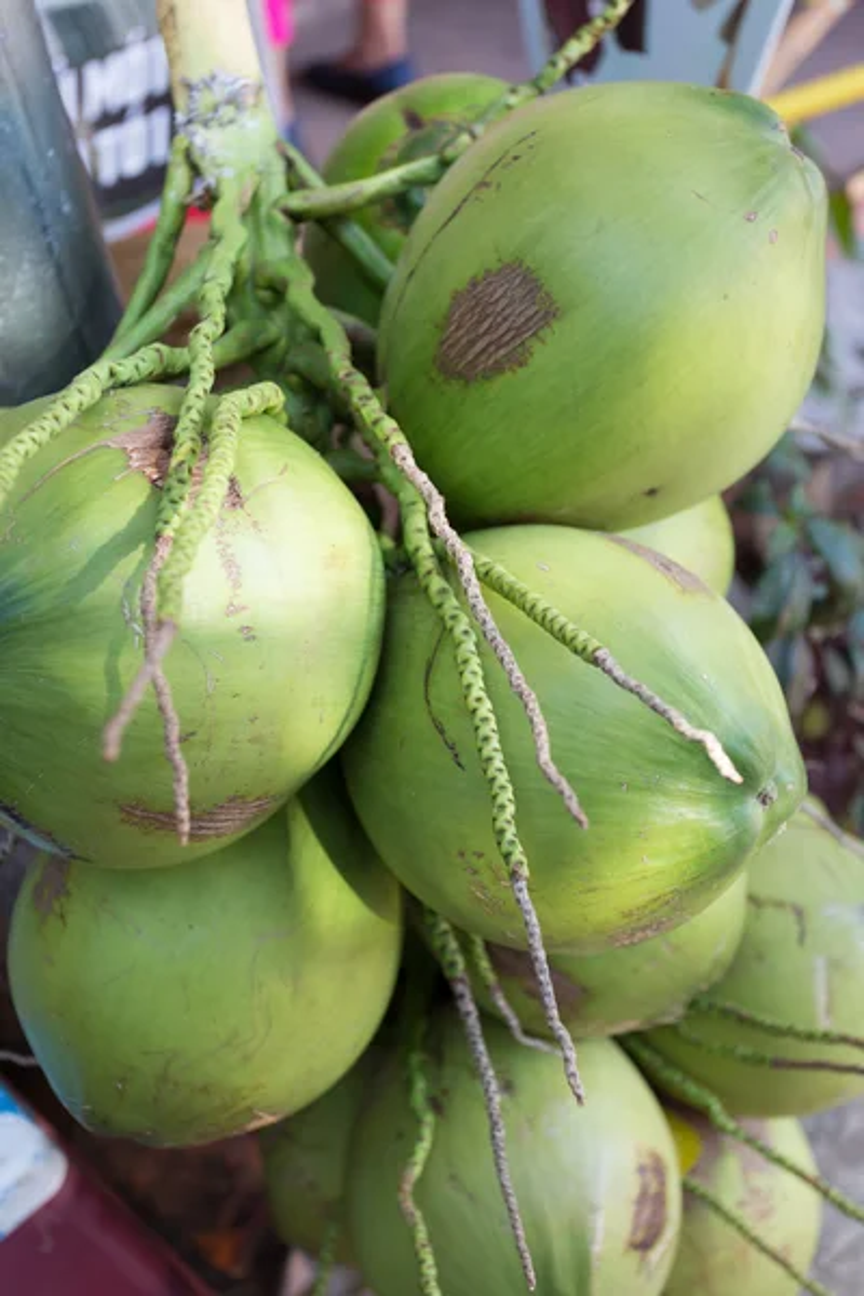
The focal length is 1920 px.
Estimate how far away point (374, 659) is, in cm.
78.1
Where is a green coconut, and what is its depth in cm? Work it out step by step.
Pixel: (590, 744)
Edges: (353, 791), (785, 709)
Size in pixels = √((785 − 353)² + (791 − 709)²) = 440 px
Actual size ≈ 17.5 cm
Depth = focal length × actual size ÷ size in pixels = 1920 × 17.5 ÷ 440 = 76.4 cm
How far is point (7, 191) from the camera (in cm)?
88.5
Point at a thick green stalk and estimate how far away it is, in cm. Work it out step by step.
Pixel: (456, 625)
Edges: (301, 262), (579, 1098)
Size in pixels = √((579 − 301)² + (1098 − 262)²) = 881 px
Actual size ≈ 34.8 cm
Depth = focal length × actual size ÷ size in pixels = 1920 × 34.8 ÷ 881 = 75.8 cm
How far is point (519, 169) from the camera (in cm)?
81.4
